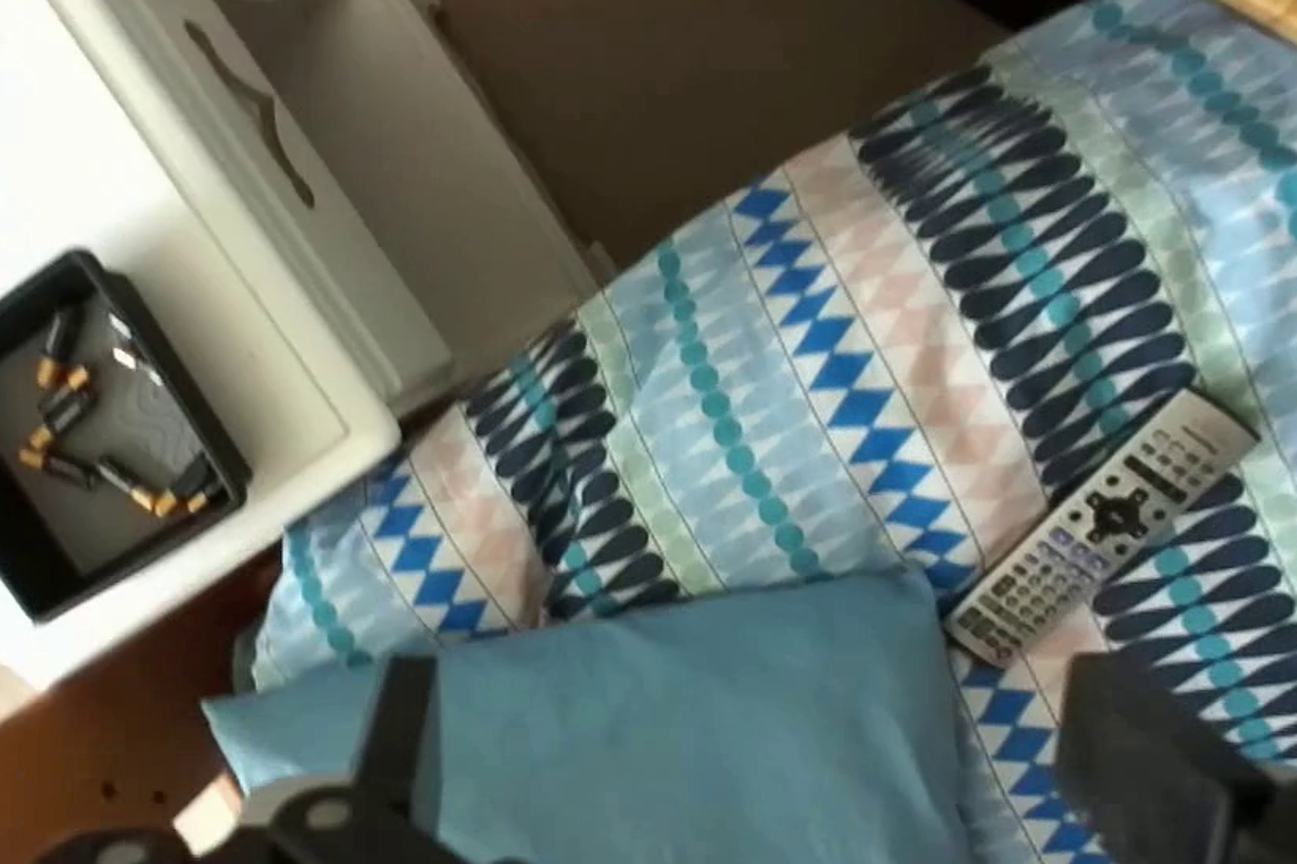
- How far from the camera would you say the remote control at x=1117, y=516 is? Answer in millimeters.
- It's roughly 631 millimeters from the lens.
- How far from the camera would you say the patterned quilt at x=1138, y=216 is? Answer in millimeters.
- It's roughly 652 millimeters from the lens.
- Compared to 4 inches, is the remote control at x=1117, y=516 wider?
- No
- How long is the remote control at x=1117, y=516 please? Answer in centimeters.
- It measures roughly 18 centimeters.
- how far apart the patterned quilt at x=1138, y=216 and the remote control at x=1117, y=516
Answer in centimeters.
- It's about 17 centimeters.
